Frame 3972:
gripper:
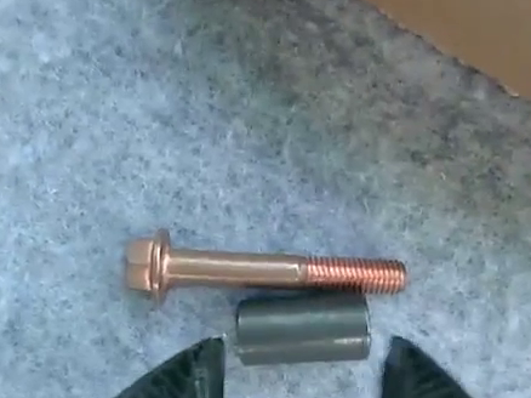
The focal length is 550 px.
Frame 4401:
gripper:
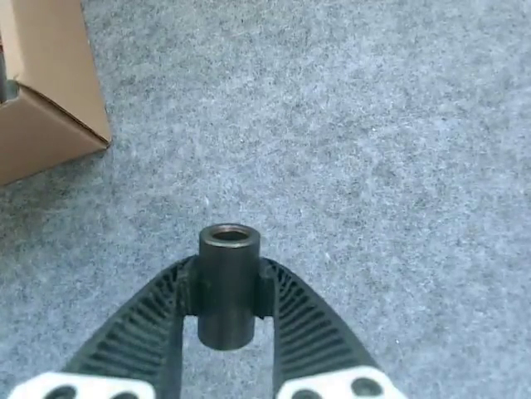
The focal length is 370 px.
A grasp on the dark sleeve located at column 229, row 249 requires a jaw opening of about 1.9 cm.
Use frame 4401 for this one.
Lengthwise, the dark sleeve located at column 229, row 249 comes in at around 4.0 cm.
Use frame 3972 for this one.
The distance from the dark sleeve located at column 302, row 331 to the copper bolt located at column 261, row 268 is 2.1 cm.
